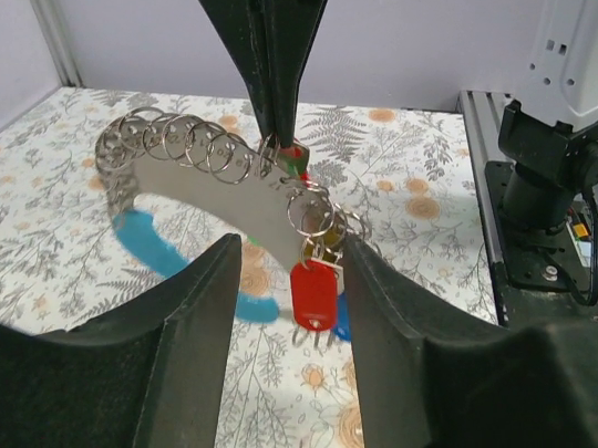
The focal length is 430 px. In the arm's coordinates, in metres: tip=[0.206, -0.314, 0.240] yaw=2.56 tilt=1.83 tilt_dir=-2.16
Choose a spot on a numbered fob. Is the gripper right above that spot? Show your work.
Numbered fob: pixel (313, 282)
Spot straight below the gripper: below the picture
Error right in the picture ≈ 0.009 m
Error up in the picture ≈ 0.028 m
Picture right, in the arm's axes = (cos(yaw), sin(yaw)) = (cos(2.56), sin(2.56)) = (-0.836, 0.549)
Picture up, in the arm's axes = (-sin(yaw), cos(yaw)) = (-0.549, -0.836)
Move = error right * picture right + error up * picture up = 0.009 * (-0.836, 0.549) + 0.028 * (-0.549, -0.836) = (-0.023, -0.018) m
Target = tip + move = (0.206, -0.314) + (-0.023, -0.018) = (0.183, -0.332) m
Length of the move = sqrt((-0.023)^2 + (-0.018)^2) = 0.029 m
Lined up (within 0.02 m)? 0.029 >= 0.02, so no
